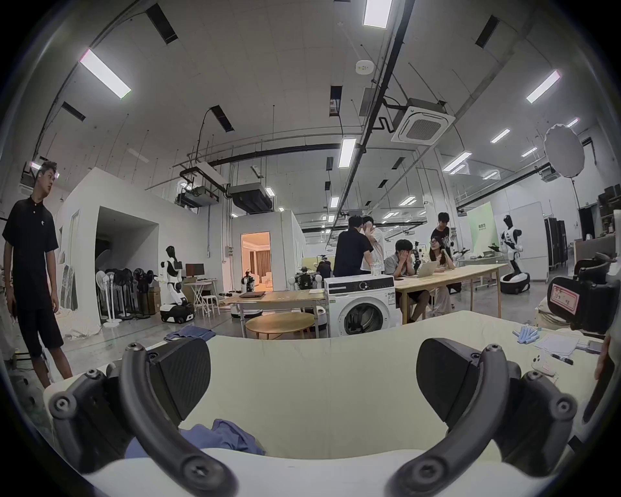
Query: depth of the spot at pixel (164, 205)
[m] Digits only.
Result: 4.07
Query: Depth of the spot at pixel (292, 343) from the viewer in m? Digits only.
Result: 0.97
Query: Compute the depth of the spot at pixel (163, 243) in camera coordinates. [m] Digits only.
Result: 4.00
